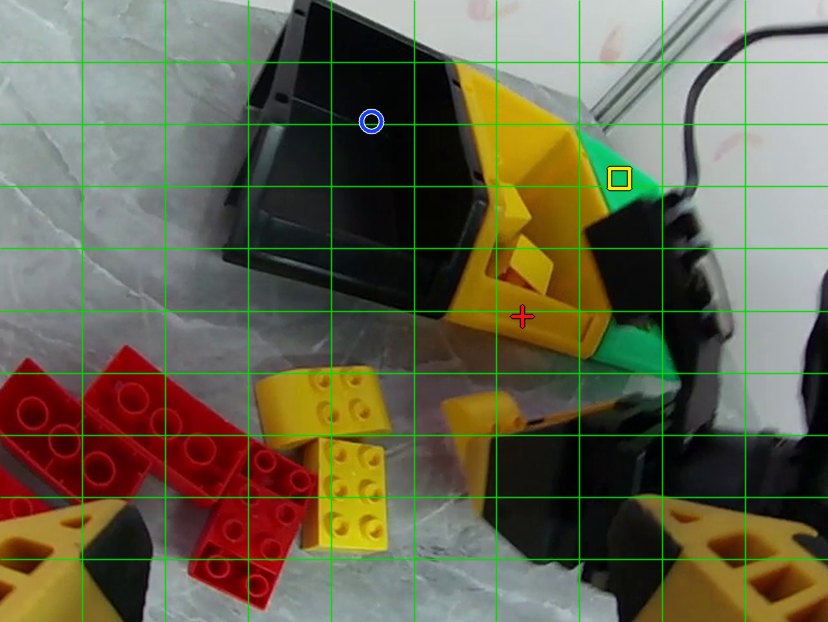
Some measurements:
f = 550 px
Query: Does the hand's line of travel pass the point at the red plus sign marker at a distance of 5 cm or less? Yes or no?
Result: No.
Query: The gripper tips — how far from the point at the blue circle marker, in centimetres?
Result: 33.5
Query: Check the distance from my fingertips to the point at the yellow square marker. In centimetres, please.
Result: 42.5
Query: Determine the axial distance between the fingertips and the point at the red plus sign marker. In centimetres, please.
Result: 20.1
